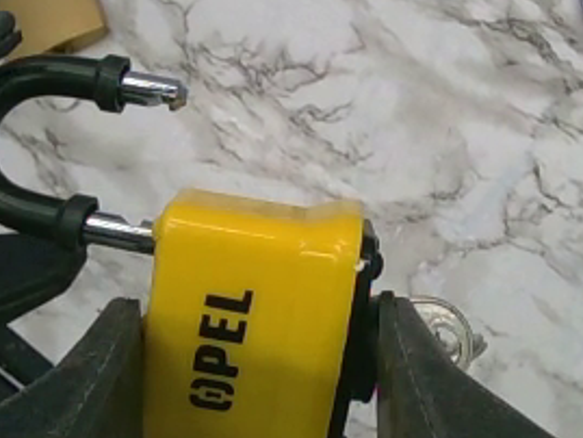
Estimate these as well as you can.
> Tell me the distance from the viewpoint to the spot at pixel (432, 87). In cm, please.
The spot at pixel (432, 87) sits about 47.8 cm away.
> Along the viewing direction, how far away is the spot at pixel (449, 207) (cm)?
The camera is 46.3 cm from the spot at pixel (449, 207).
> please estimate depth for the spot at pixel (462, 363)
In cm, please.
Approximately 44.3 cm.
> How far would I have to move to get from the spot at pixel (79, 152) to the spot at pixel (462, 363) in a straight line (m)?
Best guess: 0.252 m.
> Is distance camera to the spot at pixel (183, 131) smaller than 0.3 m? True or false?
False.
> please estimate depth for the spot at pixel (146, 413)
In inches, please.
It's roughly 4.6 in from the lens.
